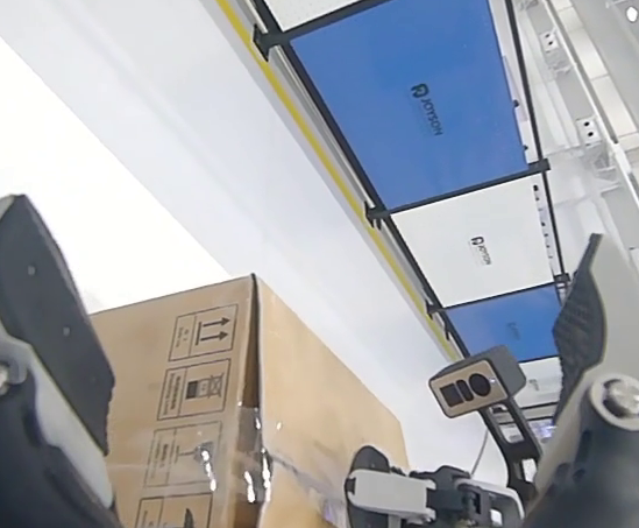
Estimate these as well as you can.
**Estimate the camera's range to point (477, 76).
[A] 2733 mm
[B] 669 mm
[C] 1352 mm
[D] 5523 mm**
A

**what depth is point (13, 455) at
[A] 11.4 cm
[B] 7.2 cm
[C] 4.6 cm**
B

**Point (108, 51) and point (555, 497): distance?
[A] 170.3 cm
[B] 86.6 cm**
A

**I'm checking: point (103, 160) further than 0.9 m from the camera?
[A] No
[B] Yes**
A

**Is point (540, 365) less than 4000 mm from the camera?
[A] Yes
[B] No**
B

